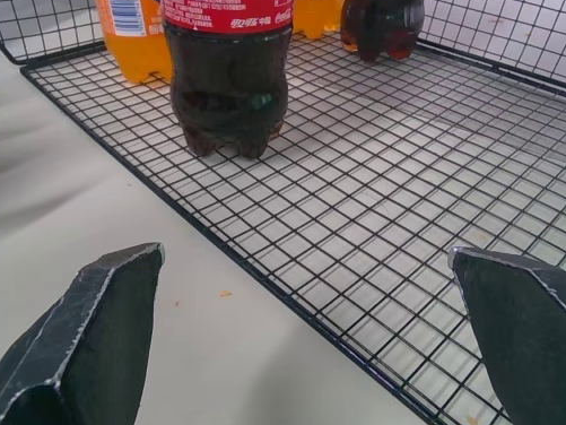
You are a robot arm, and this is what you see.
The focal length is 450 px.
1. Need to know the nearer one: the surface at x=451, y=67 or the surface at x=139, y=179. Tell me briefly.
Should be the surface at x=139, y=179.
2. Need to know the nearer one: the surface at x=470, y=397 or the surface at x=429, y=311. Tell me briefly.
Should be the surface at x=470, y=397.
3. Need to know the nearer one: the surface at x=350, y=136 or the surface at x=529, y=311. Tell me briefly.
Should be the surface at x=529, y=311.
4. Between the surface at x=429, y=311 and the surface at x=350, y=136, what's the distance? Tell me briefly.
Roughly 12.6 cm in a straight line.
